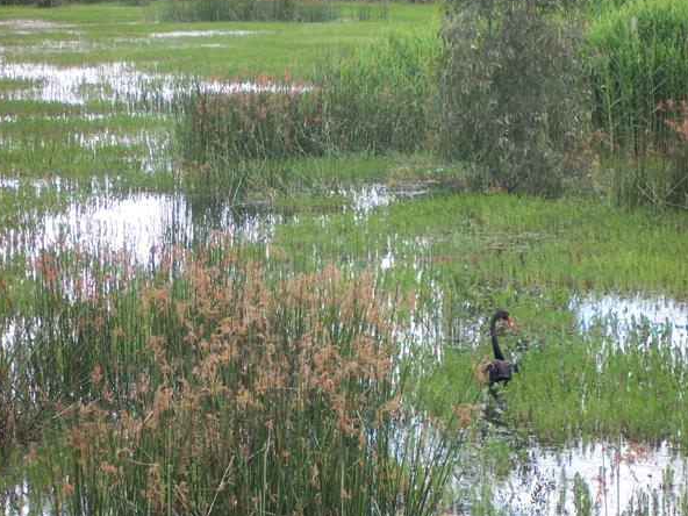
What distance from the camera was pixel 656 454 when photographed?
1320 cm

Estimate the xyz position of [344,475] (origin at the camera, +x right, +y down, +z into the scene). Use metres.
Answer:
(0.00, 0.96, 10.08)

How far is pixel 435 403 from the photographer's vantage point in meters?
14.3

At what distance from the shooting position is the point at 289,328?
13600 mm

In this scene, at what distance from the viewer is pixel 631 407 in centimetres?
1417

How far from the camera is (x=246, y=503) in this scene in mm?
9943

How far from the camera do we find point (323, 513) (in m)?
9.92

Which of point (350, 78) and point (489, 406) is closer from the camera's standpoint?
point (489, 406)

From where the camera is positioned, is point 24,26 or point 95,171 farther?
point 24,26

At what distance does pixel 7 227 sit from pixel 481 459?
37.8 feet

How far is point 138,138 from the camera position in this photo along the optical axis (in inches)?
1369

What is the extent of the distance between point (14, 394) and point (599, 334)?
492 cm

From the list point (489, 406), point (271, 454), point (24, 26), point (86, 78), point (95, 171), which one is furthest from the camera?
point (24, 26)

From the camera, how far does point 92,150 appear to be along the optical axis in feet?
108

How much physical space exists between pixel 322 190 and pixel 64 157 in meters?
5.29

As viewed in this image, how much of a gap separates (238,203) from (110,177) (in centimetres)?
311

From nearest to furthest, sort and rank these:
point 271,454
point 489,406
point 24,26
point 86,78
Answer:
1. point 271,454
2. point 489,406
3. point 86,78
4. point 24,26

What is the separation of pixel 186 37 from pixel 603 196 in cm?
3961

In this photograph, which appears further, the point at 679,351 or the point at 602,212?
the point at 602,212

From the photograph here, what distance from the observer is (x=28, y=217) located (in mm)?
24511

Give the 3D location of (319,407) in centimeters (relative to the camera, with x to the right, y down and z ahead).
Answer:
(-12, 72, 1109)

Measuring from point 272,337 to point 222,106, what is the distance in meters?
19.0

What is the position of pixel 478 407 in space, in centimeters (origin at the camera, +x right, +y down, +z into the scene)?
(85, 95, 1455)
